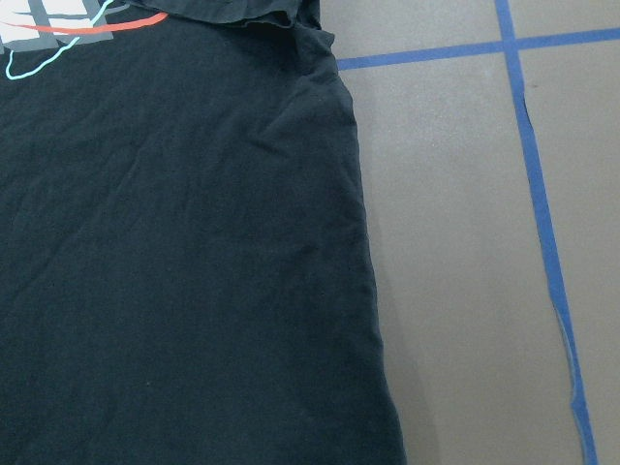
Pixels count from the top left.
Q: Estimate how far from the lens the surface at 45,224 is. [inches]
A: 13.1 inches
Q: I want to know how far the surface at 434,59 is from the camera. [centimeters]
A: 34.5 centimeters
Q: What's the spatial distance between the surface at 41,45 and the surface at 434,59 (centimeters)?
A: 34.0 centimeters
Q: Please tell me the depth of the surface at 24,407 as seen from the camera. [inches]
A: 11.8 inches
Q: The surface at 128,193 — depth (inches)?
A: 13.3 inches
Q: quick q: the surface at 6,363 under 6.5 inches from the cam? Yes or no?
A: no
